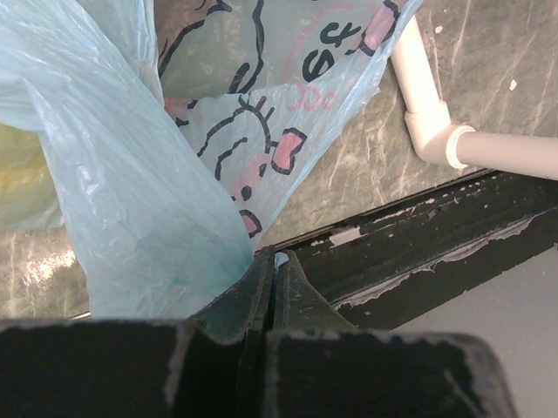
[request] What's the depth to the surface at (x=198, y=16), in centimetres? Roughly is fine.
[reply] About 24 cm
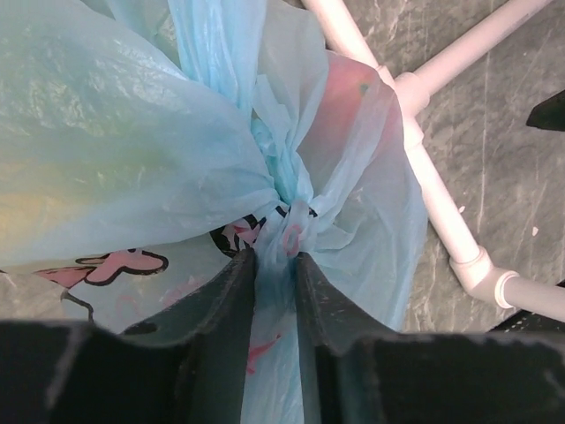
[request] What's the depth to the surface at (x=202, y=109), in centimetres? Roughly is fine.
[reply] About 12 cm
